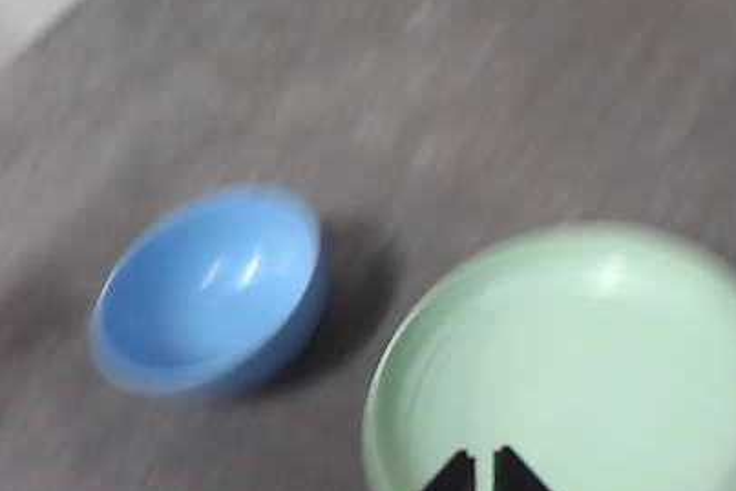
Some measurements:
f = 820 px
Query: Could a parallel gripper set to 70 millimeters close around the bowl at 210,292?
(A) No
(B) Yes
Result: (A)
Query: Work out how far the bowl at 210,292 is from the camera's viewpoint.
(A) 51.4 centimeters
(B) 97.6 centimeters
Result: (A)
